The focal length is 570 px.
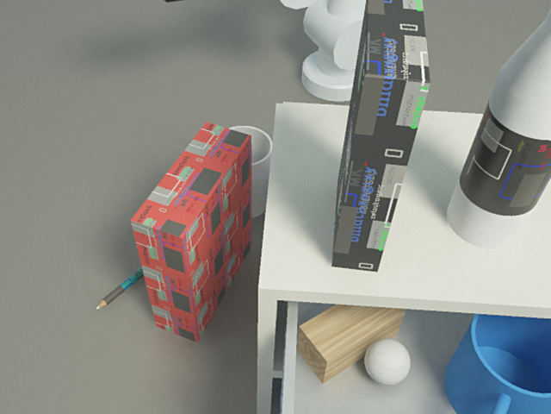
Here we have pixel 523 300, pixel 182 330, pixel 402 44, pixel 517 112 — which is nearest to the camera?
pixel 402 44

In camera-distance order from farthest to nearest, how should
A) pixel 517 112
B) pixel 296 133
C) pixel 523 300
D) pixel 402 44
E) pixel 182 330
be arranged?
pixel 182 330 → pixel 296 133 → pixel 523 300 → pixel 517 112 → pixel 402 44

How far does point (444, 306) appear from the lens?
0.427 metres

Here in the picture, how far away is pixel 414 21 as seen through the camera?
345mm

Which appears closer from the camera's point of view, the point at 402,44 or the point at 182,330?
the point at 402,44

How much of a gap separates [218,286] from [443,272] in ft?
1.110

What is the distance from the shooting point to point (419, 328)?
0.552 metres

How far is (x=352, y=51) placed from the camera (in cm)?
95.6

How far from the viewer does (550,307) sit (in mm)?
420

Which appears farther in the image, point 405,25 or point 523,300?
point 523,300

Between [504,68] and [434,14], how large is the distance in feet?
3.104

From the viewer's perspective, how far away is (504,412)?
0.422 metres

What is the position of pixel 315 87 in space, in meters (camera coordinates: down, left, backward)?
(-0.212, -0.071, -1.014)

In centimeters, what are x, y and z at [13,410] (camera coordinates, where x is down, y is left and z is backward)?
(22.7, 29.2, -63.7)

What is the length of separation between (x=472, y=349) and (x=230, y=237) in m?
0.329

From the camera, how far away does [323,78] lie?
1010mm

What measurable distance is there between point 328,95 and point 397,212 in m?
0.571

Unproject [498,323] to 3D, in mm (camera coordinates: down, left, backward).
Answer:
(102, -197, -505)

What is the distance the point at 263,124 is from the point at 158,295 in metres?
0.421

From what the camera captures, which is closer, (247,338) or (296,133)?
(296,133)

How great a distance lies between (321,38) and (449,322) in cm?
57.0

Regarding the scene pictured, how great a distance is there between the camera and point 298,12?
1226 mm

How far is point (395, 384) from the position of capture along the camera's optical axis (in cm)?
51.3
